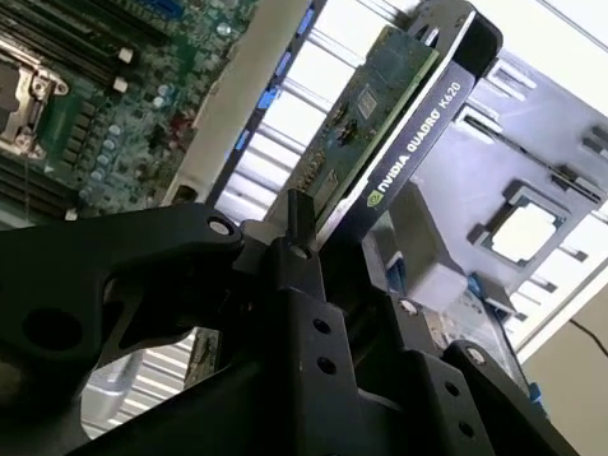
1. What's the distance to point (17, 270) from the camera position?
Around 7 centimetres
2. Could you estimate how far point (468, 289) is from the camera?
Around 44 centimetres
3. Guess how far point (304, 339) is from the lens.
Around 8 centimetres
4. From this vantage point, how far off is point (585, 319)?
Around 160 centimetres
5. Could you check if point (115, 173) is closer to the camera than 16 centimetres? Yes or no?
No
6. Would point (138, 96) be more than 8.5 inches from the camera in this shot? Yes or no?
Yes
